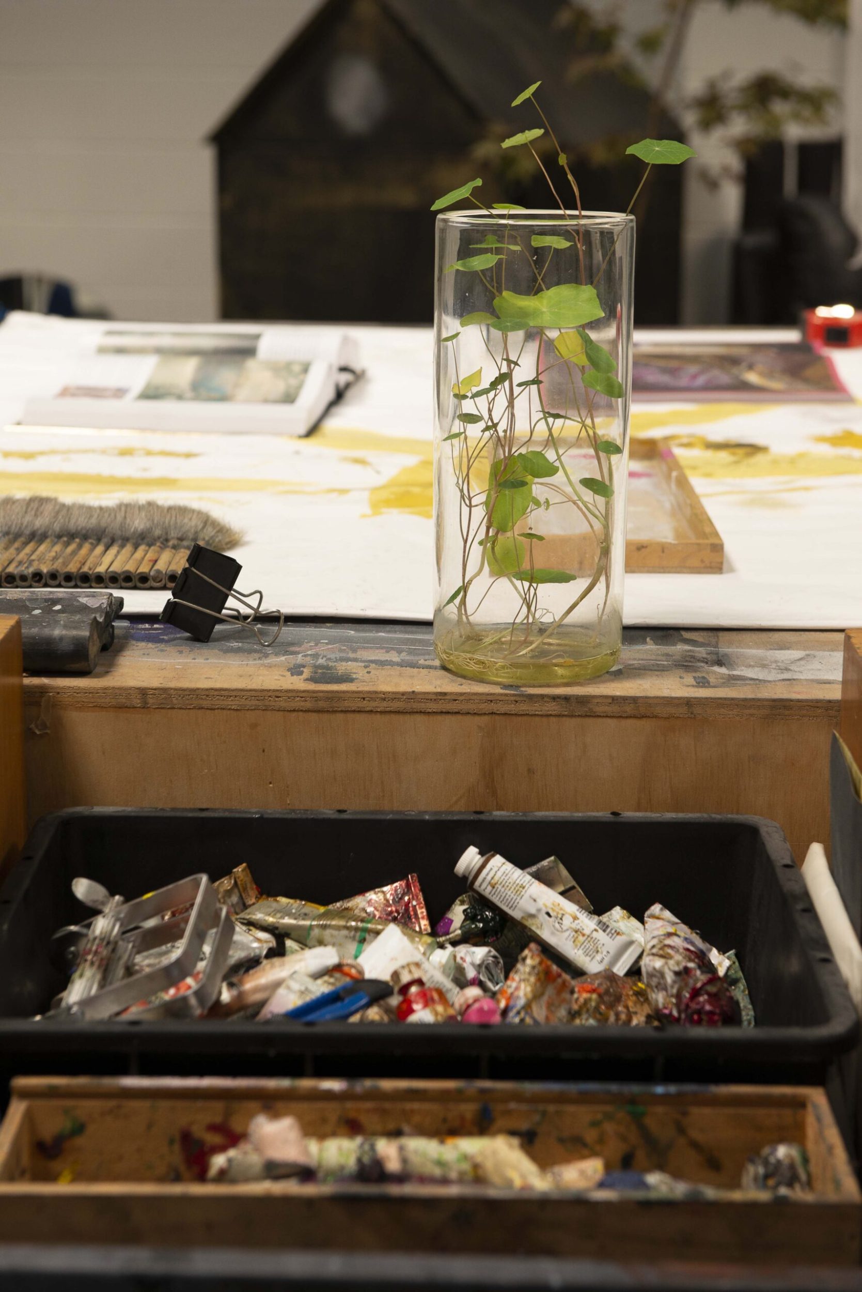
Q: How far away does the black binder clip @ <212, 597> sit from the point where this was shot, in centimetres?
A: 127.3
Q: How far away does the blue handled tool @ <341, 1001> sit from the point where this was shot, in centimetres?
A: 98.9
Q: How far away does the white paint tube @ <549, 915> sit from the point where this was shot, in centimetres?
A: 107.2
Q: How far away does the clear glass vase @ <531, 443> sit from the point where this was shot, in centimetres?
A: 116.7
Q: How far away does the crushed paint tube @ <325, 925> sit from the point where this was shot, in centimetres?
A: 108.8
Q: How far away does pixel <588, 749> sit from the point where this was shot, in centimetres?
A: 119.7
